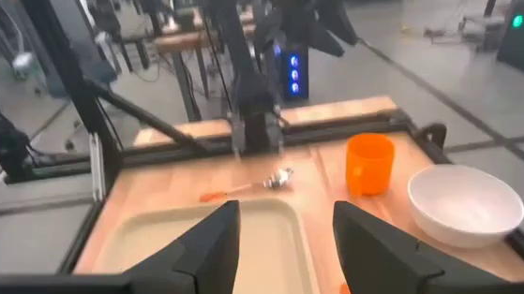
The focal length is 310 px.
Teleop check — nudging the hand 0.79 m forward, would it still be short of the tray at (x=266, y=253)?
Options: Yes | No
No
Tell me whether the hand should shift up or down, as the wrist camera sees it, to point at the tray at (x=266, y=253).
Options: up | down
down
